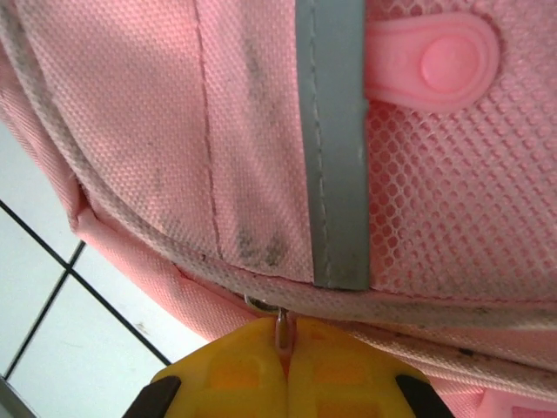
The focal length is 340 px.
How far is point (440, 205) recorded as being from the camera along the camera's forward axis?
0.086m

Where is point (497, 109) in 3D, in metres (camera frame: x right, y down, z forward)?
(0.051, -0.024, 0.080)

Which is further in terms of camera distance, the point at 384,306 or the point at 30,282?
the point at 30,282

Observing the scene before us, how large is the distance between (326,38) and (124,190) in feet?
0.232

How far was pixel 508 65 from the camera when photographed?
0.254 feet

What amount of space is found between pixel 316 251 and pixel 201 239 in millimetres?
33

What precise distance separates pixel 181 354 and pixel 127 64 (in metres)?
0.144

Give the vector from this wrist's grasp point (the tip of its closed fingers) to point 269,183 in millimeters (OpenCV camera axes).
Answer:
(-4, -42, 0)

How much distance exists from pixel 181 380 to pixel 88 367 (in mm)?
176

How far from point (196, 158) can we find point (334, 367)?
2.59 inches

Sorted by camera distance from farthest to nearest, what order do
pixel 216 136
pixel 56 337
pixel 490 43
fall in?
pixel 56 337 → pixel 216 136 → pixel 490 43

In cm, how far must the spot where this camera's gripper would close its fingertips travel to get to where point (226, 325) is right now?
3.1

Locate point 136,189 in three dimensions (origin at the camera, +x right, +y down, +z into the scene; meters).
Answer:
(-0.042, -0.007, 0.102)

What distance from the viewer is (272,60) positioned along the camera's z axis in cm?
8.6

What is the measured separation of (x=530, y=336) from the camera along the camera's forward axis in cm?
9.2

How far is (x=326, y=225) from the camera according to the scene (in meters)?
0.089

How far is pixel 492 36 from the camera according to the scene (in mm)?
75

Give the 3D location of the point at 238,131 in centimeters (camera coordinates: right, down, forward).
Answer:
(-1.1, -2.2, 9.4)

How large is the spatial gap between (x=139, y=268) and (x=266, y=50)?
8.8cm

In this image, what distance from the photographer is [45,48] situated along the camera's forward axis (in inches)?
3.86

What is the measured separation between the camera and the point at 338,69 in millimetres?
81

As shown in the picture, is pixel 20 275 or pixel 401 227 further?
pixel 20 275

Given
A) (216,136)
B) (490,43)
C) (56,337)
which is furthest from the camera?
(56,337)

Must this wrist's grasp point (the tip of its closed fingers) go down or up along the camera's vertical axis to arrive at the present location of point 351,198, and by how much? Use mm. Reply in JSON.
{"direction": "up", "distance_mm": 38}

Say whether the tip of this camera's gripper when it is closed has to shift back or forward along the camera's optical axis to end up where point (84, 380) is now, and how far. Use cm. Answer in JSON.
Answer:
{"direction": "forward", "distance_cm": 10.9}

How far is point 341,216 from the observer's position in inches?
3.45

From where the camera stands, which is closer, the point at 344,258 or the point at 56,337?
the point at 344,258
